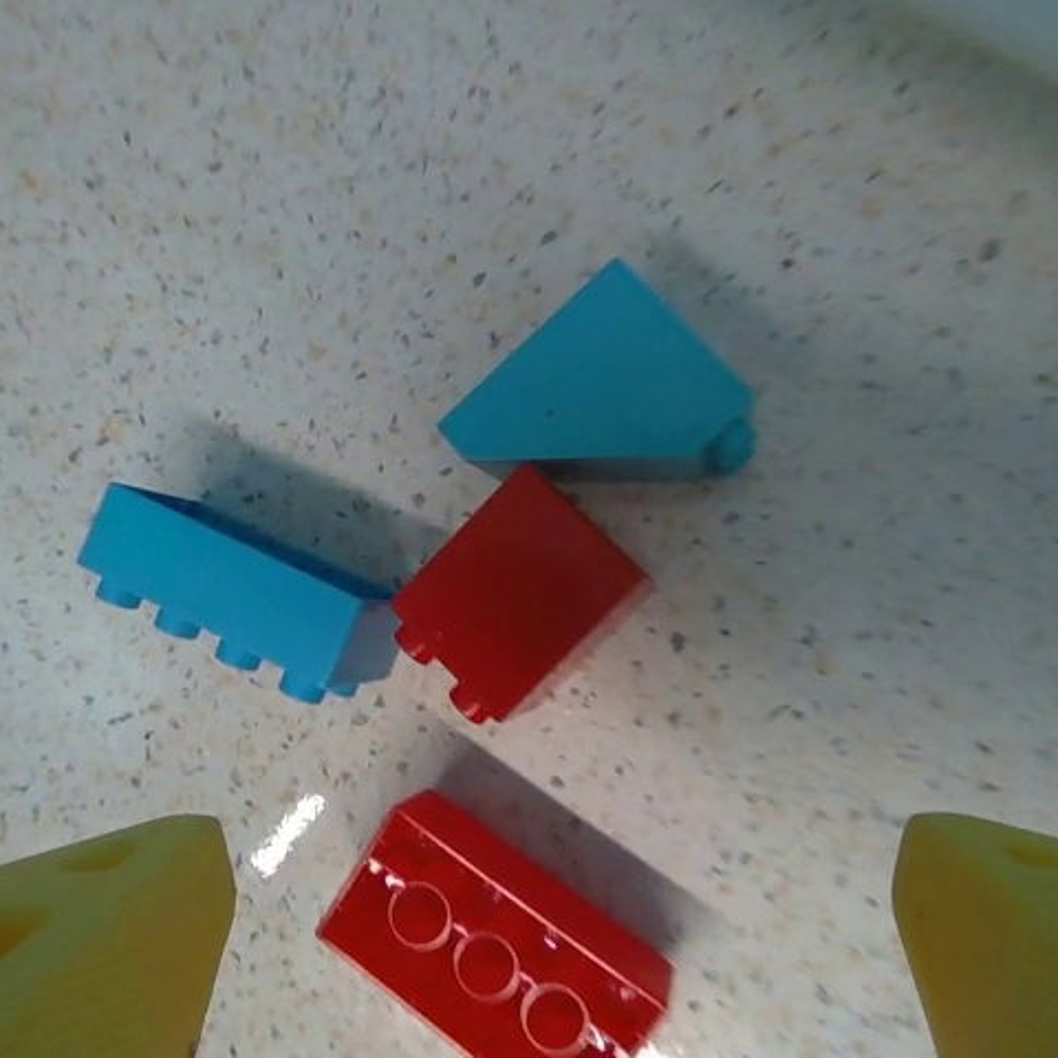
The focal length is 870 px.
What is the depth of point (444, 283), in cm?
20.3
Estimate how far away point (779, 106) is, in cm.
19.1
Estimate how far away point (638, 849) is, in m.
0.182
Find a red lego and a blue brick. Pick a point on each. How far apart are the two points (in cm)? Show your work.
Red lego: pixel (527, 585), depth ≈ 16.0 cm
Blue brick: pixel (276, 605), depth ≈ 17.0 cm
Offset across the image ≈ 5.0 cm
Depth offset = 17.0 - 16.0 = 1.0 cm
Distance = √(offset across the image² + depth offset²) = √(5.0² + 1.0²) = 5.1 cm
